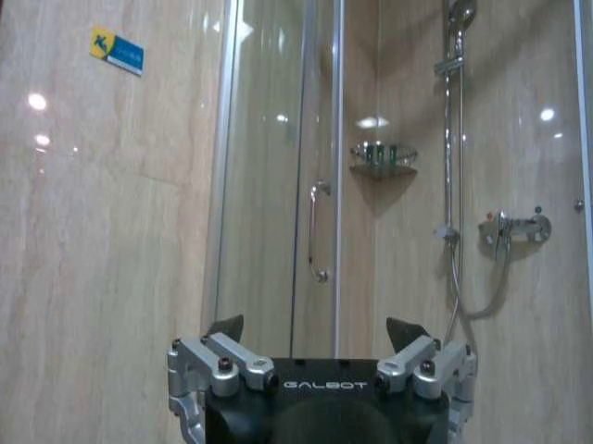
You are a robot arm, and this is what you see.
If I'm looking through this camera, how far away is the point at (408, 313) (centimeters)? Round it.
about 126 cm

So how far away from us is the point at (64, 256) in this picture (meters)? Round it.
about 0.69 m

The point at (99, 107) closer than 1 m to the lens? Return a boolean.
true

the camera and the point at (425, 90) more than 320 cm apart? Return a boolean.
false

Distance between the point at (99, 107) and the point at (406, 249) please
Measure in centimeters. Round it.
about 114 cm

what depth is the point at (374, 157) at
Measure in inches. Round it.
about 54 in

